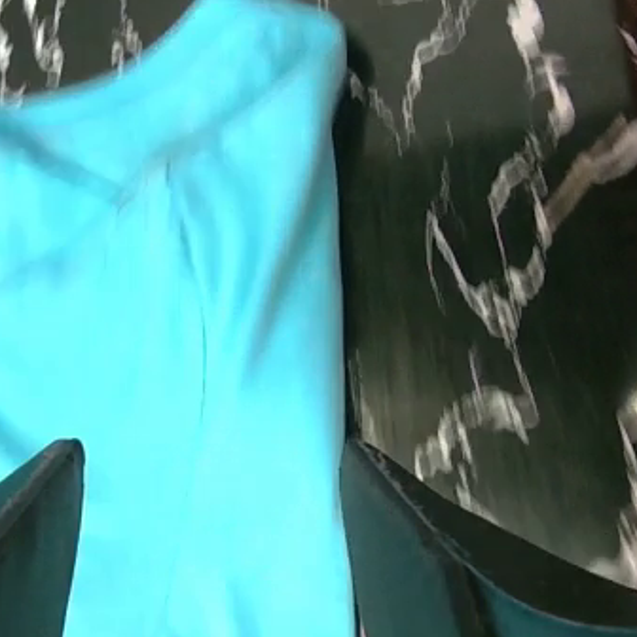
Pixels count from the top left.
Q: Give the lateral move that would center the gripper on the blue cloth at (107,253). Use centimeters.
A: 4.0 cm left
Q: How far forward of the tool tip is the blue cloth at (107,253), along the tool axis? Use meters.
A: ~0.132 m
